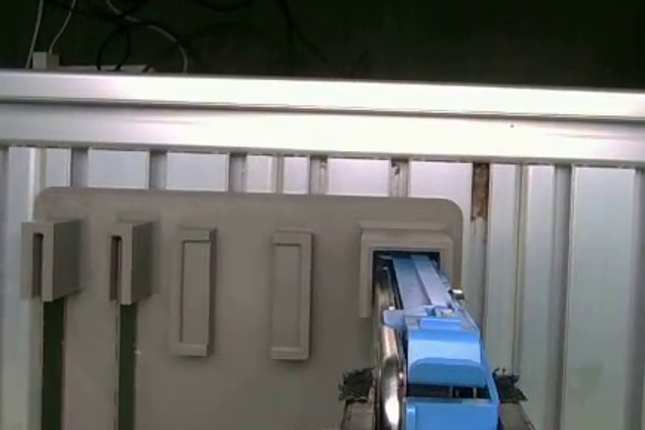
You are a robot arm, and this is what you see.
Give your best guess for how wide the grey holder block near (292, 263) is. Answer in centimetres. Leave out the unit.
1.8

Guess the length of the grey holder block near (292, 263). Answer in centimetres. Leave out the unit.
5.9

how far away is the grey holder block near (292, 263) from the camera in this shot
Answer in centimetres. Leave out the unit.
27.2

